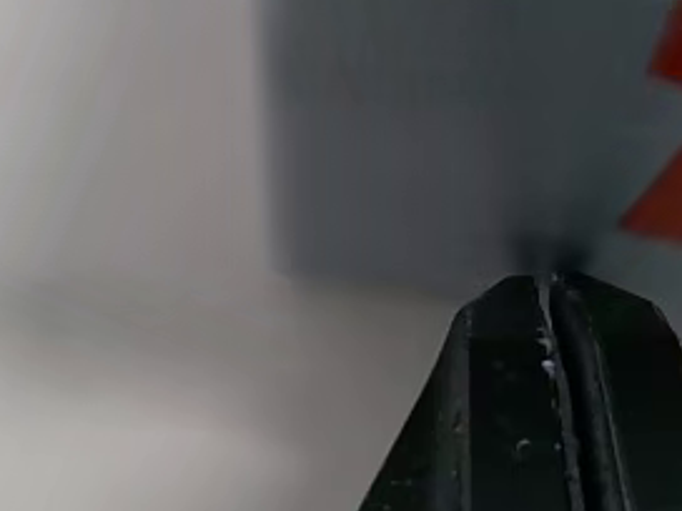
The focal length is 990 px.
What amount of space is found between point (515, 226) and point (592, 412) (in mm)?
21

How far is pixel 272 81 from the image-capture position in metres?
0.079

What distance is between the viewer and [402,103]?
0.074 meters

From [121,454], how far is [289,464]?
0.016 metres

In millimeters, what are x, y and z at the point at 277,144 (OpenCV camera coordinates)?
(-5, -10, 85)

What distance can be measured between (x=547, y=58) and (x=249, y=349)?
0.047 meters

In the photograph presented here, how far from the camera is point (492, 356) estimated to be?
7.7 cm

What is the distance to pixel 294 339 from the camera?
0.101 meters

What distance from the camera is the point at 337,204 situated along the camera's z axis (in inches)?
3.53

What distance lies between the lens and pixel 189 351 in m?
0.100

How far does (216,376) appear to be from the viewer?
10.0 centimetres

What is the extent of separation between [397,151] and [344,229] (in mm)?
16

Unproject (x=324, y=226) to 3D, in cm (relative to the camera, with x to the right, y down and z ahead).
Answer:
(-0.1, -0.3, 9.4)

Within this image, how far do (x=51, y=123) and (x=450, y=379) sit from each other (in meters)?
0.058

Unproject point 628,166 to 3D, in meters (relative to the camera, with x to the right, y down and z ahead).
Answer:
(0.022, -0.007, 0.075)

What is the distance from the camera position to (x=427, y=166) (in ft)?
0.264

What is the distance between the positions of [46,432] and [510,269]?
0.152 feet

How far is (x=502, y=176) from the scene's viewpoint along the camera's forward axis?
0.079 m
